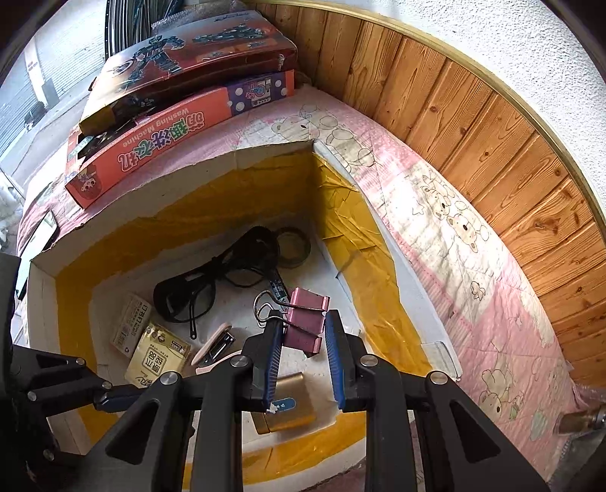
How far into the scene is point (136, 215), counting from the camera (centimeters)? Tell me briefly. About 16.2 cm from the camera.
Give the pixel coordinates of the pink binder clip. (307, 303)
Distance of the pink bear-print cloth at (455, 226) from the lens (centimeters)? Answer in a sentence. It's roughly 32.8 cm from the lens.
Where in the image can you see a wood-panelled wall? (474, 113)
